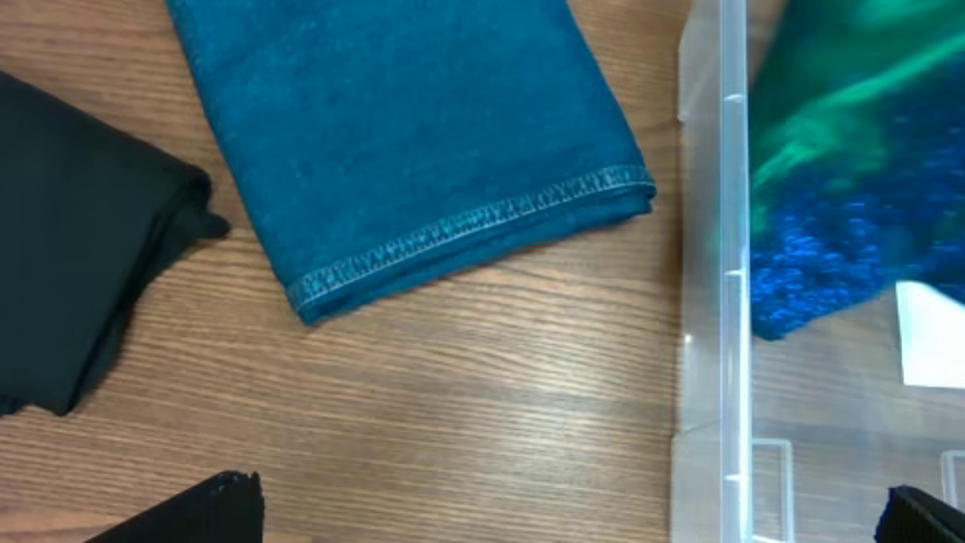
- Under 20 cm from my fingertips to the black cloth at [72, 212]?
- No
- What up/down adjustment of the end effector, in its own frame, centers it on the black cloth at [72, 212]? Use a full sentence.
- The gripper's vertical error to the black cloth at [72, 212], expressed in its own frame, is 3.7 cm down.
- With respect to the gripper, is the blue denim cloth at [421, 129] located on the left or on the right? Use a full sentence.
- For alignment with the blue denim cloth at [421, 129], the direction of travel is left.
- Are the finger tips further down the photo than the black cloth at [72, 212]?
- Yes.
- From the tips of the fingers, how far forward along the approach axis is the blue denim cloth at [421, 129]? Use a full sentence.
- Only counting the approach direction, the blue denim cloth at [421, 129] is forward of the fingertip plane by 27.4 cm.
